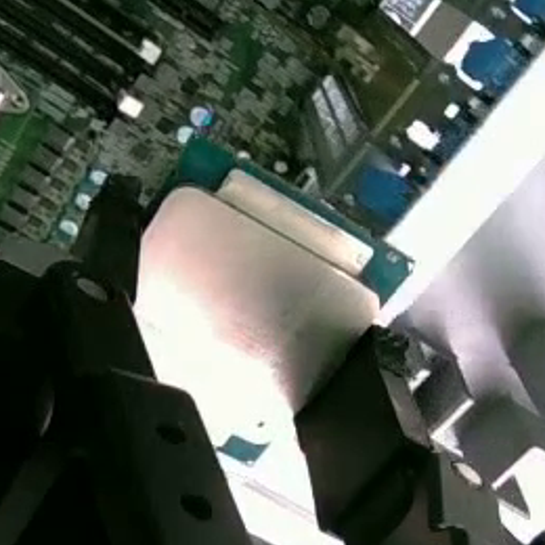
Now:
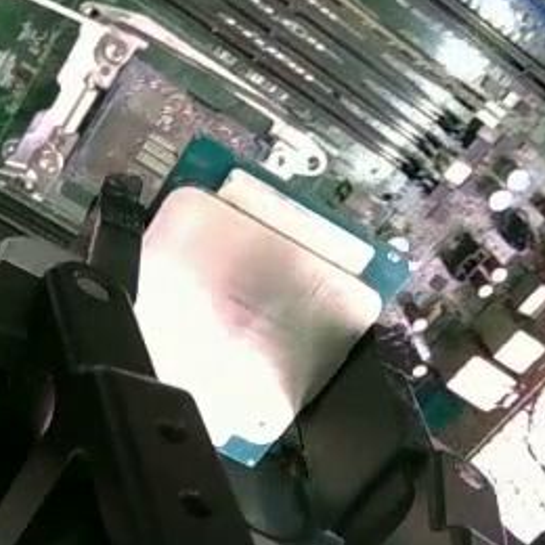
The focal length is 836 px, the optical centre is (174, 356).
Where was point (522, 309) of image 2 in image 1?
hidden
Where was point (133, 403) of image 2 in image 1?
on the gripper
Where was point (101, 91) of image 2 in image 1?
out of view
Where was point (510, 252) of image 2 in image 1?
hidden
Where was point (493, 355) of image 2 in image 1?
hidden
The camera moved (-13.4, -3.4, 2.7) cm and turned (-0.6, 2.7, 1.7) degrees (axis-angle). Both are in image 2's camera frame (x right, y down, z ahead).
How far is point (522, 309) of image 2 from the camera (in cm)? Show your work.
In image 1: hidden, so can't triangulate
Depth by eye ≈ 32.2 cm
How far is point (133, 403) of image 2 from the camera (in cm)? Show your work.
In image 1: it moves with the camera, so can't triangulate
Depth by eye ≈ 8.7 cm
